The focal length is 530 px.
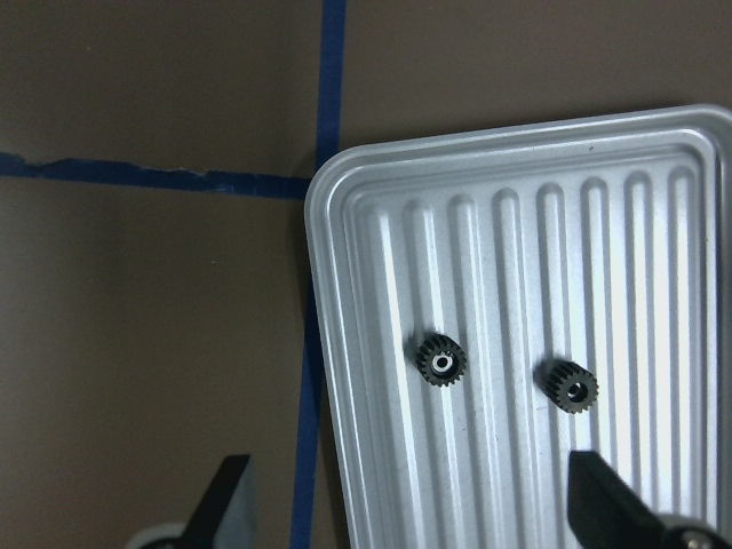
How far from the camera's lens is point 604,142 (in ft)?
0.784

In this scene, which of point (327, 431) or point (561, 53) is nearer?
point (561, 53)

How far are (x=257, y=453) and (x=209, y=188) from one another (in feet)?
0.426

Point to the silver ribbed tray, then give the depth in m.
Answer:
(641, 183), 0.243 m

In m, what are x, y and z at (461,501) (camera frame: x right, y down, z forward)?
(0.047, 0.115, 0.269)

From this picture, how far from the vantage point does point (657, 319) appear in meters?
0.256

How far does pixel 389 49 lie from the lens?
23.0cm

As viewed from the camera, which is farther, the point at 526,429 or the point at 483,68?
the point at 526,429

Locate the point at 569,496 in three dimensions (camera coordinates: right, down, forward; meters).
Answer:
(0.055, 0.061, 0.147)

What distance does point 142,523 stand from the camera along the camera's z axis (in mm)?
265

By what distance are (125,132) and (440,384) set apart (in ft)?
0.590

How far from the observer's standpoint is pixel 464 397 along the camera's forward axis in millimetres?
259

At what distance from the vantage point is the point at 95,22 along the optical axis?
0.223 metres

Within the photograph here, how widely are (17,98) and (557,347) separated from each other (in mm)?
267

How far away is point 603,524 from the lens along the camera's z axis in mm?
124

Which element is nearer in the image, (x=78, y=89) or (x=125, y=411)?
(x=78, y=89)

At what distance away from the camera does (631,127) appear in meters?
0.238

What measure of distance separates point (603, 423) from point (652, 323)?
5.5 centimetres
